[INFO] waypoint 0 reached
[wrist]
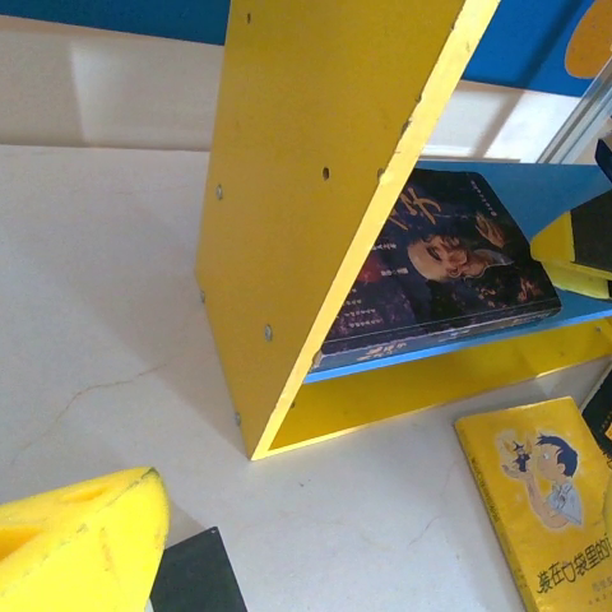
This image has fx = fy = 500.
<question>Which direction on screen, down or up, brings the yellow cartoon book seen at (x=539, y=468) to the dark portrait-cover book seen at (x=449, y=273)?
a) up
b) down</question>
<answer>a</answer>
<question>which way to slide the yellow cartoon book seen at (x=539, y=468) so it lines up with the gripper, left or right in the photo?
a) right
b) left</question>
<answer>b</answer>
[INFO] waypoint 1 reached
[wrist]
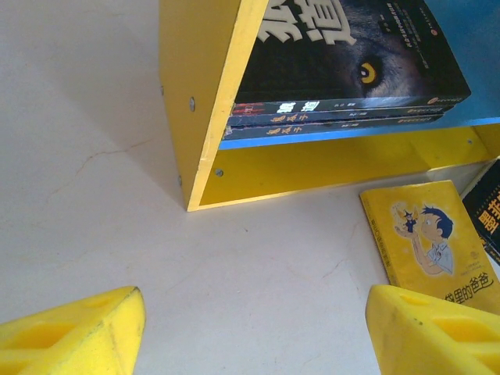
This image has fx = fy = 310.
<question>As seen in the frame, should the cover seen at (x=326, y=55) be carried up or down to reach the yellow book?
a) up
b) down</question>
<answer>b</answer>
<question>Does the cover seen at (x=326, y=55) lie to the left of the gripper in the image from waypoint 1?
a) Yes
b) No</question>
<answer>b</answer>
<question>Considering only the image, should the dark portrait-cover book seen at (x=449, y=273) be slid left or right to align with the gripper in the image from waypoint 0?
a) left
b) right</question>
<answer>a</answer>
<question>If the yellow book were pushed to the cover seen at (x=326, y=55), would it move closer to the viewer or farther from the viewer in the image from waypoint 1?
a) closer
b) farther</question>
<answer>a</answer>
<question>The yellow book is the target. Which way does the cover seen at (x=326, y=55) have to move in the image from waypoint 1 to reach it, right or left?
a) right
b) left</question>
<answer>a</answer>
